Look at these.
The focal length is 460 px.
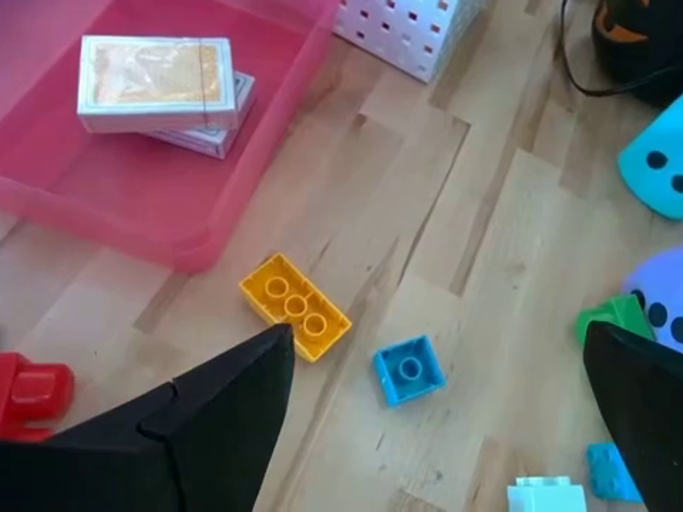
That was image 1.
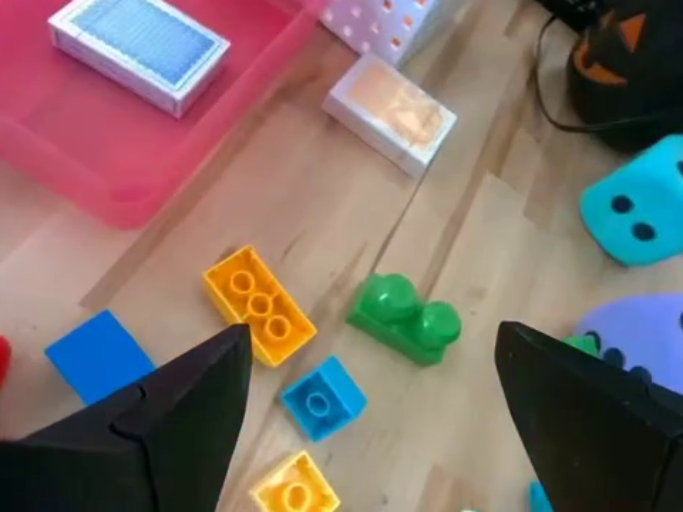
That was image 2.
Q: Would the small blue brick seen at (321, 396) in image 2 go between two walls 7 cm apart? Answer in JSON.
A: {"answer": true}
